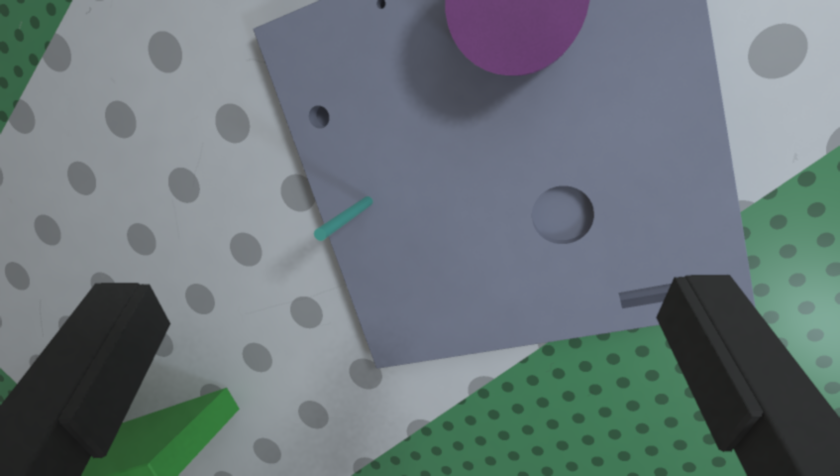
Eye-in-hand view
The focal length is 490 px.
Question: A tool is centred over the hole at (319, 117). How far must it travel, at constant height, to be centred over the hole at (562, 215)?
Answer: 0.120 m

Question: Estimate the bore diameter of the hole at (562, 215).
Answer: 0.027 m

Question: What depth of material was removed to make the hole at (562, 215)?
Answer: 0.006 m

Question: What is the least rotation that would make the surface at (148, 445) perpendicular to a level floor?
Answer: 0°

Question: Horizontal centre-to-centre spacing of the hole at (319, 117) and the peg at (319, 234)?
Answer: 0.045 m

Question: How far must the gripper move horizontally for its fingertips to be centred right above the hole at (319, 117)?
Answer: 0.083 m

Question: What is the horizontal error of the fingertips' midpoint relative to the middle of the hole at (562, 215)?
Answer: 0.038 m

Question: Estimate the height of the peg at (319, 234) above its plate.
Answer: 0.055 m

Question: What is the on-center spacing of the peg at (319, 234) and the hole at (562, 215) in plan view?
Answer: 0.090 m

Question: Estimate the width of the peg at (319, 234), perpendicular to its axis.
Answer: 0.005 m

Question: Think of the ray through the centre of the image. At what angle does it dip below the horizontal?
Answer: 68°

